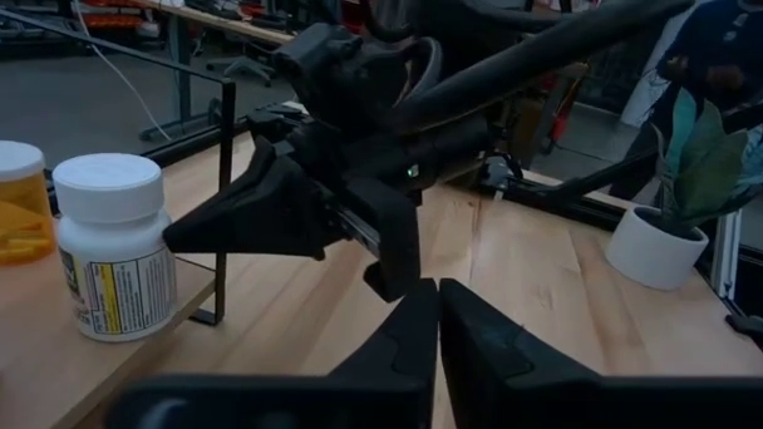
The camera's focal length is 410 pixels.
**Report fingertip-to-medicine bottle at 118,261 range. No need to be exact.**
17 centimeters

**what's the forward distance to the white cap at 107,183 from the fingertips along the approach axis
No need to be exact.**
8 centimeters

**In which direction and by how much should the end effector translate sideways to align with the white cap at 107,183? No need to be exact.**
Left 14 centimeters

